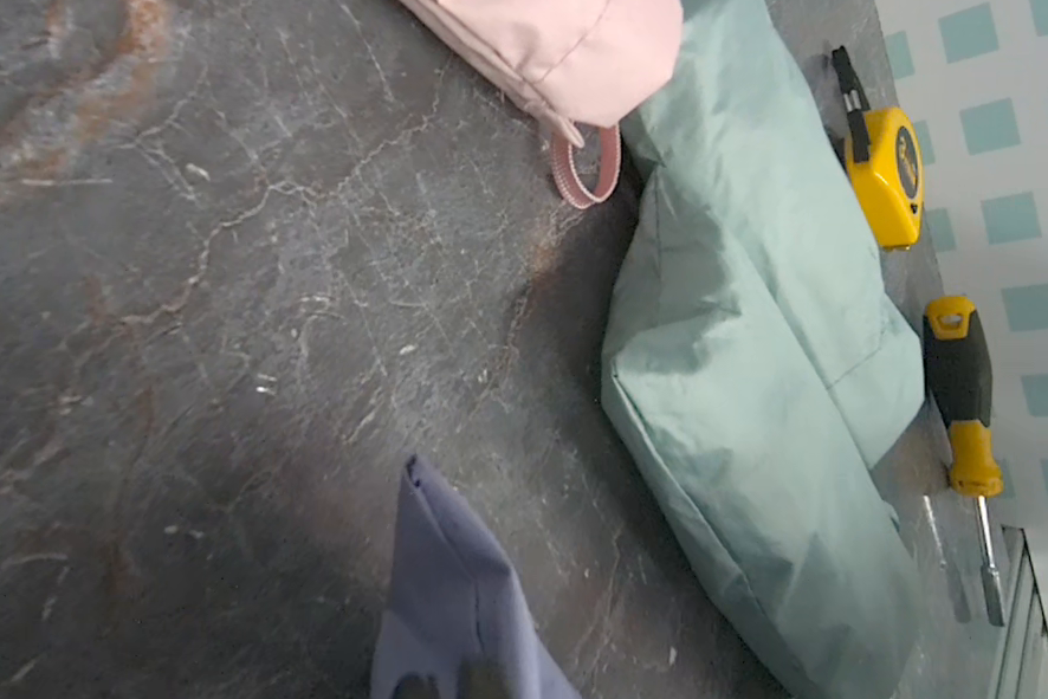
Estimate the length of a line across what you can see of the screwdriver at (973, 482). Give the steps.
Actual size ≈ 18.5 cm
Endpoints: (947, 296), (994, 625)
Size in the image = √((994 - 947)² + (625 - 296)²) = 332 px
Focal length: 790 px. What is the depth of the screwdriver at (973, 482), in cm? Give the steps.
Distance = focal length · actual size / size in the image = 790 · 18.5 / 332 = 44.0 cm
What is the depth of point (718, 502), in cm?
19.7
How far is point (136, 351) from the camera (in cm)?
12.6
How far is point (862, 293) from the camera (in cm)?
26.2
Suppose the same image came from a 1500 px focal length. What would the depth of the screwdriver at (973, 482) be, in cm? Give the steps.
Distance = focal length · actual size / size in the image = 1500 · 18.5 / 332 = 83.6 cm
